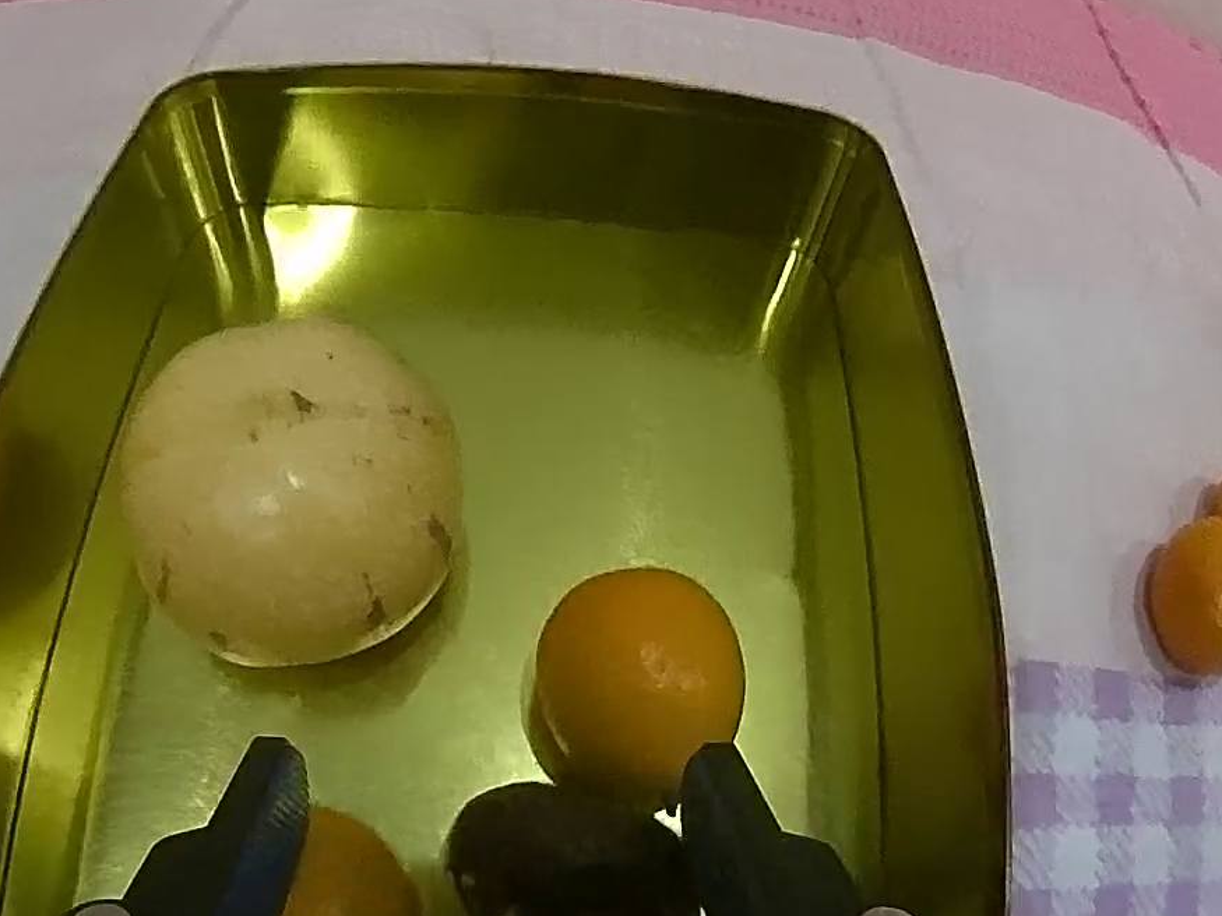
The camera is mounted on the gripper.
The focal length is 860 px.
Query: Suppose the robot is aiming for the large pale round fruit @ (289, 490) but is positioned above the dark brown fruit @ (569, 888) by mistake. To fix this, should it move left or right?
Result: Left
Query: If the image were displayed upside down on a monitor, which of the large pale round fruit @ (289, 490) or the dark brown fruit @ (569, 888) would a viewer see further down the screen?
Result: The large pale round fruit
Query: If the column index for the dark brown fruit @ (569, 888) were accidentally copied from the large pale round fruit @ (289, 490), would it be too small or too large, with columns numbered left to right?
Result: Too small
